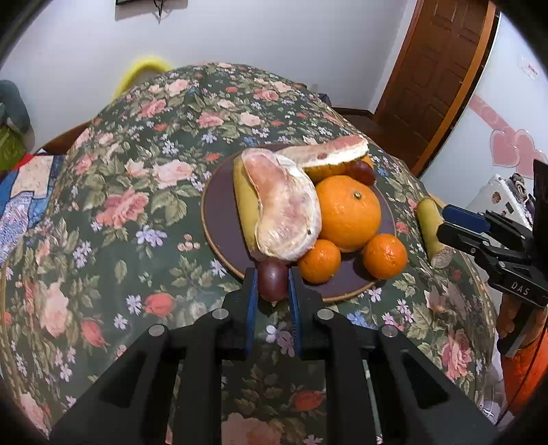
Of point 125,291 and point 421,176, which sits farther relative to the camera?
point 421,176

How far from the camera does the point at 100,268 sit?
126 mm

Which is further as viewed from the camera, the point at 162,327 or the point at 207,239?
the point at 207,239

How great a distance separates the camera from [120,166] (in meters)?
0.21

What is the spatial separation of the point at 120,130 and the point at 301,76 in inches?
59.88

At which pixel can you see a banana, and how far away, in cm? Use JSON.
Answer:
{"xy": [244, 202], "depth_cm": 17.1}

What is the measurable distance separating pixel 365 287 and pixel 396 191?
0.20 meters

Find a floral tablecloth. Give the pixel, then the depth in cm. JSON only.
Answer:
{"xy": [137, 192], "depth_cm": 19.4}

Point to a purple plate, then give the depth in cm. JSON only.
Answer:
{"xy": [219, 219], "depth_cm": 17.4}

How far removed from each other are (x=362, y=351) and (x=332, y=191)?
119 mm

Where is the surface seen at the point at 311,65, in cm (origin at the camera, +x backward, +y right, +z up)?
(-130.0, 28.4, 121.2)

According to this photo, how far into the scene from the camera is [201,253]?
0.16 meters

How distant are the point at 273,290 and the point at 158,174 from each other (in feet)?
0.64

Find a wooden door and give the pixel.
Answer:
(442, 68)

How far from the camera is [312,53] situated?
3.955 feet

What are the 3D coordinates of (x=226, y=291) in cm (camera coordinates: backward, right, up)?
(-14.6, -3.6, -5.2)

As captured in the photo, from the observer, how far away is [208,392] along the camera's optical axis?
0.04 meters

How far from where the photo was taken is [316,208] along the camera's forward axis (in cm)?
14.5

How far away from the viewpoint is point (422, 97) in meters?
1.33

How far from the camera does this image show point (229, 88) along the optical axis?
0.39 meters

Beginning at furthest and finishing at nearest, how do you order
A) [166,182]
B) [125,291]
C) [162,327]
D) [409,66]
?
[409,66] > [166,182] > [125,291] > [162,327]

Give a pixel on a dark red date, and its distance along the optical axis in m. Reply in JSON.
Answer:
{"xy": [363, 171], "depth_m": 0.167}
